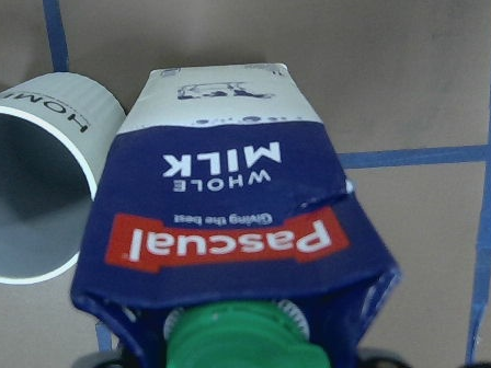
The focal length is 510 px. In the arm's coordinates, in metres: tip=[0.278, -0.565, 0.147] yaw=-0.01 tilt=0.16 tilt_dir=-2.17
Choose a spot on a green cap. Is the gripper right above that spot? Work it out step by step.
Green cap: pixel (238, 354)
Where the gripper would land: (226, 175)
Error right in the image ≈ 0.005 m
Error up in the image ≈ 0.026 m (as if seen from straight overhead; perspective puts the point's pixel below the landing spot)
Image right, in the arm's axes = (cos(yaw), sin(yaw)) = (cos(-0.01), sin(-0.01)) = (1.000, -0.010)
Image up, in the arm's axes = (-sin(yaw), cos(yaw)) = (0.010, 1.000)
Move = error right * image right + error up * image up = 0.005 * (1.000, -0.010) + 0.026 * (0.010, 1.000) = (0.005, 0.026) m
Goal = tip + move = (0.278, -0.565) + (0.005, 0.026) = (0.283, -0.539) m
Length of the move = sqrt(0.005^2 + 0.026^2) = 0.026 m
Lined up (within 0.02 m)? 0.026 >= 0.02, so no
